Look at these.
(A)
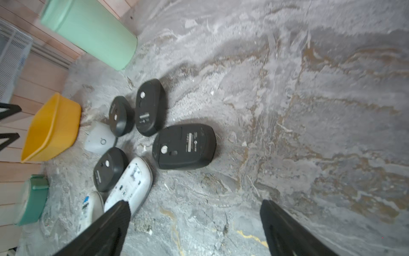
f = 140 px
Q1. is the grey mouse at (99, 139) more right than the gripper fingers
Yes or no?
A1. No.

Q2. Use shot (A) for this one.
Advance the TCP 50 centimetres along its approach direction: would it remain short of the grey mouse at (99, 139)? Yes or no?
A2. No.

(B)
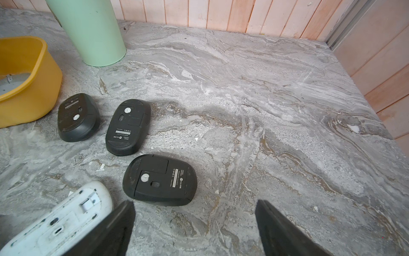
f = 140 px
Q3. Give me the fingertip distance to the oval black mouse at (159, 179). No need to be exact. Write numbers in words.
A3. Eleven centimetres.

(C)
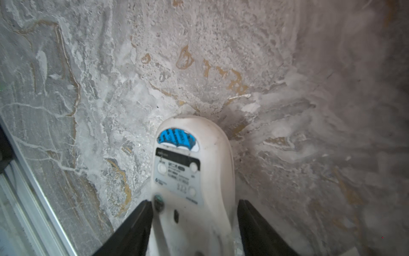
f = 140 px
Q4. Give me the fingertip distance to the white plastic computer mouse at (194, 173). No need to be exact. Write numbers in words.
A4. Four centimetres.

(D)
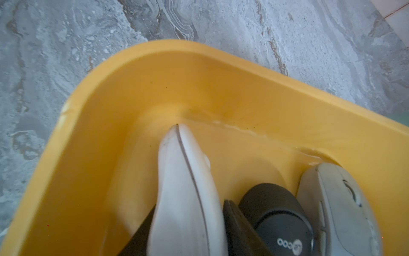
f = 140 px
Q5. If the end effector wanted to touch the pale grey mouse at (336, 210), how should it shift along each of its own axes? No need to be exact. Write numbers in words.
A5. Right: ten centimetres, down: one centimetre and forward: one centimetre.

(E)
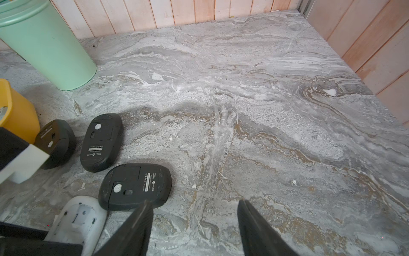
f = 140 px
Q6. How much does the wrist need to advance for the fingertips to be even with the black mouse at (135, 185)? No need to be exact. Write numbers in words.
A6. Eight centimetres.

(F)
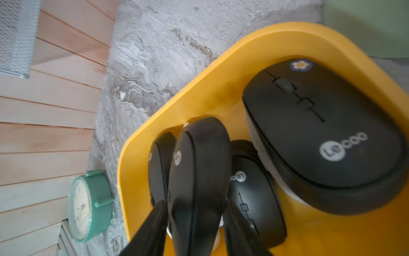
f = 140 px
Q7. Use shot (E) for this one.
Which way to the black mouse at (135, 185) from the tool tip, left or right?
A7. Left.

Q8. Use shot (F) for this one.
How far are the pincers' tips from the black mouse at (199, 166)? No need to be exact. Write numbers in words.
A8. Three centimetres.

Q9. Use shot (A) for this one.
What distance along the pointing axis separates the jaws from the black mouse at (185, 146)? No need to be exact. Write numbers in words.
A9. Nine centimetres.

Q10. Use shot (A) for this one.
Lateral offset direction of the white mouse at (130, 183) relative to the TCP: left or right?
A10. Left.

